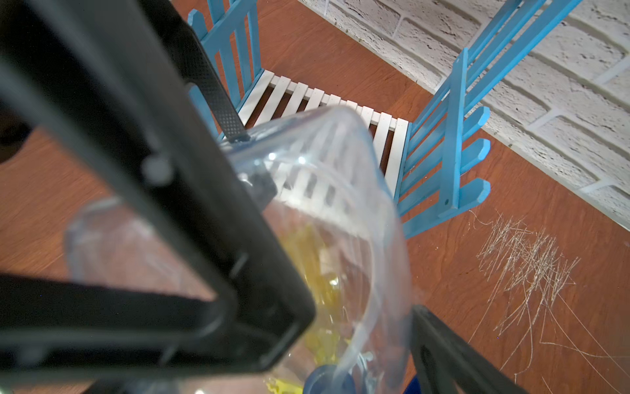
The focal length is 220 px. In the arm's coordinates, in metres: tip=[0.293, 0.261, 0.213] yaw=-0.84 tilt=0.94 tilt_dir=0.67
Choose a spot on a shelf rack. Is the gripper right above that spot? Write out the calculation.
Shelf rack: pixel (340, 102)
Spot straight below the gripper: (290, 316)
Gap right in the image ≈ 0.080 m
Gap up in the image ≈ 0.326 m
Image right, in the arm's axes = (cos(yaw), sin(yaw)) = (cos(-0.84), sin(-0.84)) = (0.667, -0.745)
Image up, in the arm's axes = (-sin(yaw), cos(yaw)) = (0.745, 0.667)
Move = gap right · image right + gap up · image up = 0.080 · (0.667, -0.745) + 0.326 · (0.745, 0.667) = (0.296, 0.158) m
Goal = tip + move = (0.293, 0.261) + (0.296, 0.158) = (0.589, 0.419) m
Length of the move = √(0.296² + 0.158²) = 0.336 m
Lined up (within 0.02 m)? 0.336 ≥ 0.02, so no
